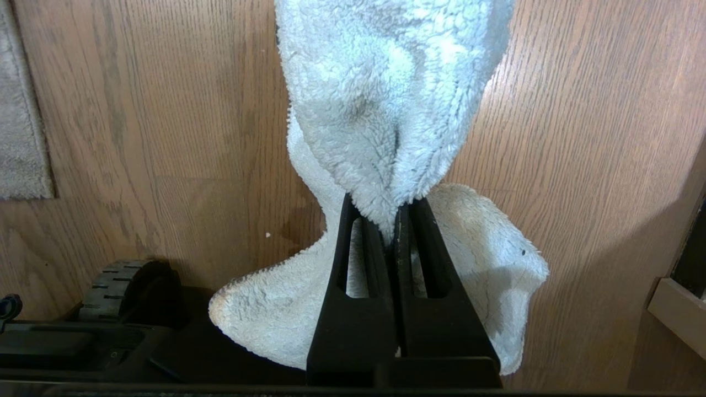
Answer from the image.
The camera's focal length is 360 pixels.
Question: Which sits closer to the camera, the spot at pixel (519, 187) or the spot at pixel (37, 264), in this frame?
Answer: the spot at pixel (519, 187)

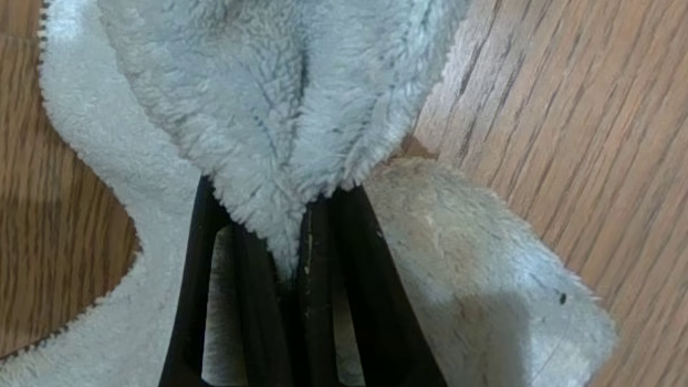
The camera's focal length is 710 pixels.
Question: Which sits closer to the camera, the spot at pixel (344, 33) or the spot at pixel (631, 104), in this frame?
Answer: the spot at pixel (344, 33)

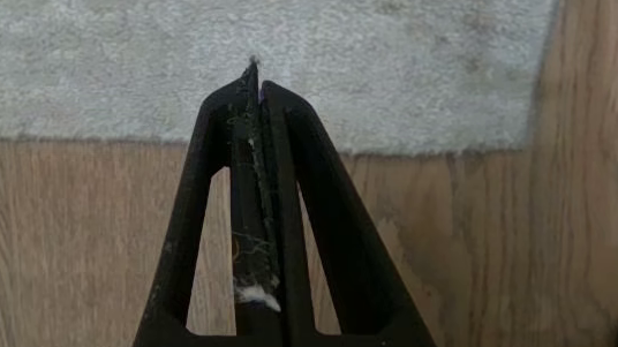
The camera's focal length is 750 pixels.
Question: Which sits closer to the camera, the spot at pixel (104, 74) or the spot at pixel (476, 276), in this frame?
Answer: the spot at pixel (104, 74)

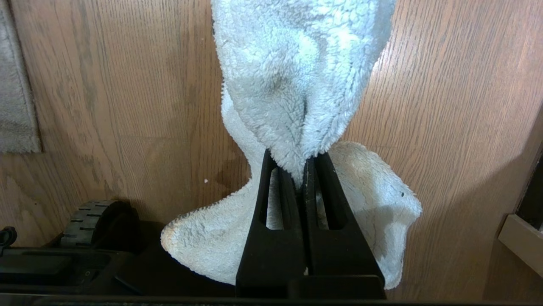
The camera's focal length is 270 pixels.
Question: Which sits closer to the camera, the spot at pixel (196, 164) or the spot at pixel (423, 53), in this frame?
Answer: the spot at pixel (423, 53)

